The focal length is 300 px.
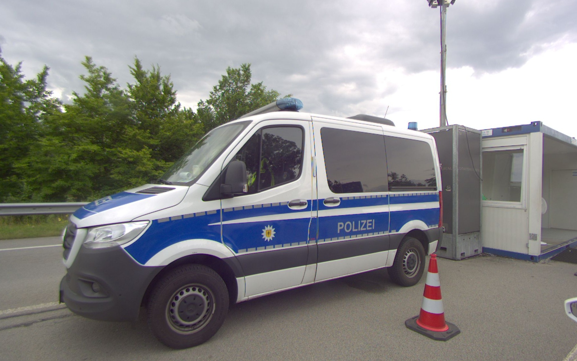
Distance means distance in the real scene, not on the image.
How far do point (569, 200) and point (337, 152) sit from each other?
11072 millimetres

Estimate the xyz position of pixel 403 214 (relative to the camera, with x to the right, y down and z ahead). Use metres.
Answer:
(1.67, 0.47, 4.33)

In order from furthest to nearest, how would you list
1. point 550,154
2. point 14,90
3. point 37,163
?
point 14,90
point 37,163
point 550,154

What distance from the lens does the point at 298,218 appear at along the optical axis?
3.30m

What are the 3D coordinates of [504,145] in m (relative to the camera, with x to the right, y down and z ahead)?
(4.77, -0.75, 6.56)

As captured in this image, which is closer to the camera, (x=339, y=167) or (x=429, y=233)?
(x=339, y=167)

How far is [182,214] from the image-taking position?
258 centimetres

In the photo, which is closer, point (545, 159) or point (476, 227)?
point (476, 227)

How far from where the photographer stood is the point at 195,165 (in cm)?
319

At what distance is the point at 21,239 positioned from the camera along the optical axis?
6984 millimetres

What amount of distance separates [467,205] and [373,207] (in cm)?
396

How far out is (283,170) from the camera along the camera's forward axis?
3.69m

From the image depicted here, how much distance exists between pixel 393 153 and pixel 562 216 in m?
10.0

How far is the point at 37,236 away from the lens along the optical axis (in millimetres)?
7366

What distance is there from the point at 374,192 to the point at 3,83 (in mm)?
16811

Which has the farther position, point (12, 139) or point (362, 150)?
point (12, 139)

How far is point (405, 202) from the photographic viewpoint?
4.37 m

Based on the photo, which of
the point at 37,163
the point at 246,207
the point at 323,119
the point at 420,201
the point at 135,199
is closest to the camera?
the point at 135,199

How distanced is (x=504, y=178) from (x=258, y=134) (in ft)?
36.3

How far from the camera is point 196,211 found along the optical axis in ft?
8.84

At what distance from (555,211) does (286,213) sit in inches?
466

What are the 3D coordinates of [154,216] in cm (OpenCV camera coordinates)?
(-113, 29, 252)

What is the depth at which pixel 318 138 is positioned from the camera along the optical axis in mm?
3542
